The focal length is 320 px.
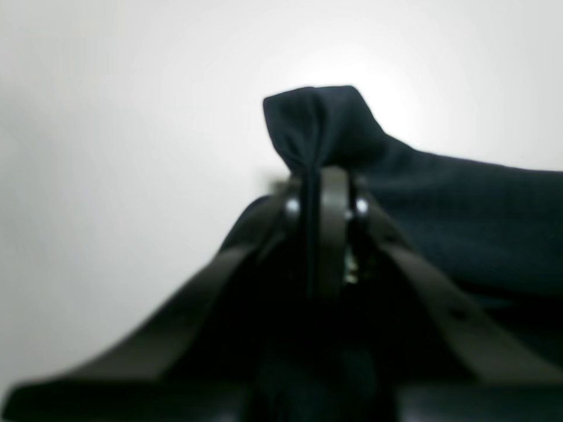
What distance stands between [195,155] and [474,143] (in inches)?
6.21

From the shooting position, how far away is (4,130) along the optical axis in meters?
0.22

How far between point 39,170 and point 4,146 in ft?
0.10

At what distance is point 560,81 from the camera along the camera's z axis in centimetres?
16.1

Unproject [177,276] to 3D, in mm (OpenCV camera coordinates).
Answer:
(-56, 36, 182)

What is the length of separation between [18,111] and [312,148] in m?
0.21

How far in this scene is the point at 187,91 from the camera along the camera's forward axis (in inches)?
7.97

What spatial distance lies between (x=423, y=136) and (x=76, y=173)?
205 millimetres

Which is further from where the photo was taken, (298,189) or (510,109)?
(510,109)

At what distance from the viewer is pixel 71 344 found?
18.8 cm

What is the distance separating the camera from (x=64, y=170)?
0.683 ft

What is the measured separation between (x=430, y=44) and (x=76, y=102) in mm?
220

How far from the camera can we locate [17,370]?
0.628 ft

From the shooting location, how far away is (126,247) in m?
0.19

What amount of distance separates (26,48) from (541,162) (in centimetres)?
32.8

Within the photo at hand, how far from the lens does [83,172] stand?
0.674 feet

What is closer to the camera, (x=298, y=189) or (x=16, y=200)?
(x=298, y=189)

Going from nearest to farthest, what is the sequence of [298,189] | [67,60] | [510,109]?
[298,189]
[510,109]
[67,60]

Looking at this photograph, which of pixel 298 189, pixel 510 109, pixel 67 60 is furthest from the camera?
pixel 67 60

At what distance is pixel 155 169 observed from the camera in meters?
0.20

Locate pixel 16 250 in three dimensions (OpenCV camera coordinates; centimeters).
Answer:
(-15.4, 2.3, 20.4)

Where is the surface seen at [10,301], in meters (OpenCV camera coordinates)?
(-0.154, 0.052, 0.199)

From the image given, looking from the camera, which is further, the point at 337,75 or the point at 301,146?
the point at 337,75
